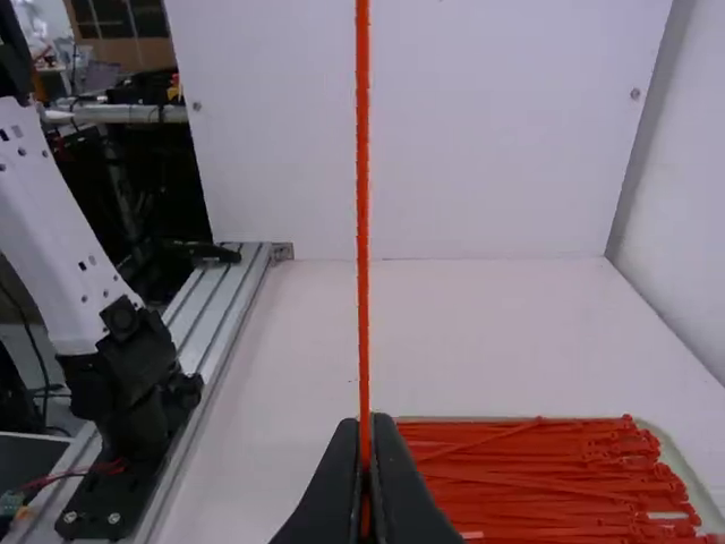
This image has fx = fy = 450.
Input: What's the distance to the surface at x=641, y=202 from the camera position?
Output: I'd say 0.797 meters.
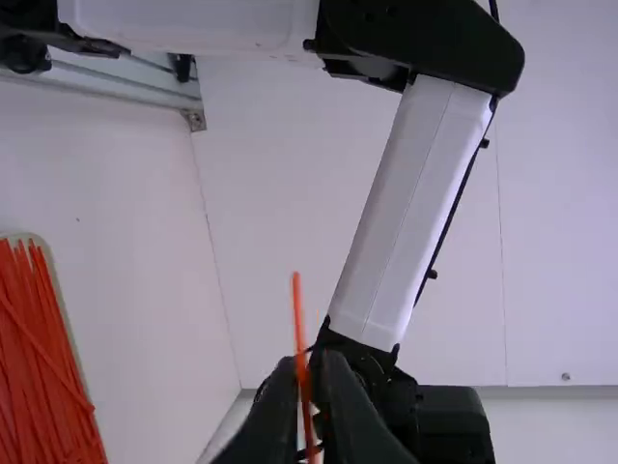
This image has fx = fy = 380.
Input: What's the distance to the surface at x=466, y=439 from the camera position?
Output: I'd say 0.270 meters.
